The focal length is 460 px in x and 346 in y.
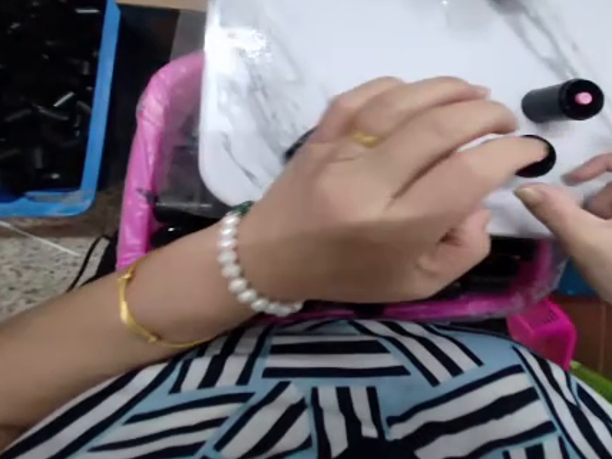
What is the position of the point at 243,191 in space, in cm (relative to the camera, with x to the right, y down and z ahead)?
(-3.1, -2.7, 25.0)

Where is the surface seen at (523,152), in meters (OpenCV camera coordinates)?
(0.076, -0.034, 0.150)

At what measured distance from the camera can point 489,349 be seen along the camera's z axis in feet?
0.89

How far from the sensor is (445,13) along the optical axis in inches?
9.23

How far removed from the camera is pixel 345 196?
6.53 inches

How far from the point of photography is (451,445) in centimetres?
21.7

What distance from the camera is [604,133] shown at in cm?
27.6

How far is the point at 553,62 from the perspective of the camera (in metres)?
0.26

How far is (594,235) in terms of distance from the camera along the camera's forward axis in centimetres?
21.3

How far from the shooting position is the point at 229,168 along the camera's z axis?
24.7 cm

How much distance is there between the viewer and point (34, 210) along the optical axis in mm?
641

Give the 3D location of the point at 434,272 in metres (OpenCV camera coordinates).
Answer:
(0.055, 0.024, 0.201)
